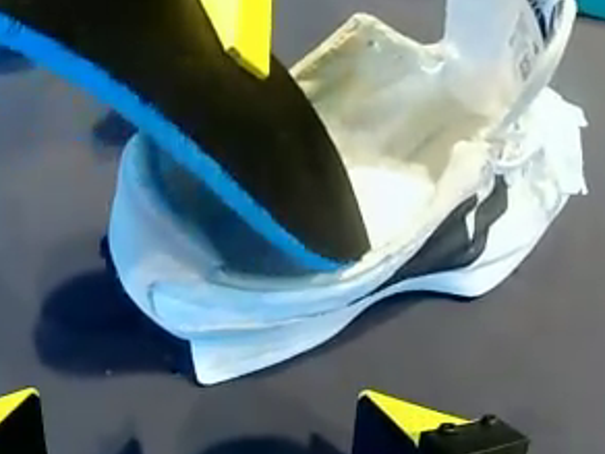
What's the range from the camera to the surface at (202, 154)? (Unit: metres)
about 0.086 m

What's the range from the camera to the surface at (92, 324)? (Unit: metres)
about 0.209 m

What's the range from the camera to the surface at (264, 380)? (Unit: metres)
about 0.207 m

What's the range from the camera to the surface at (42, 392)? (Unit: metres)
about 0.188 m

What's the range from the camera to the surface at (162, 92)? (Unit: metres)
about 0.082 m

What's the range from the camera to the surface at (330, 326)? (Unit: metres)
about 0.213 m

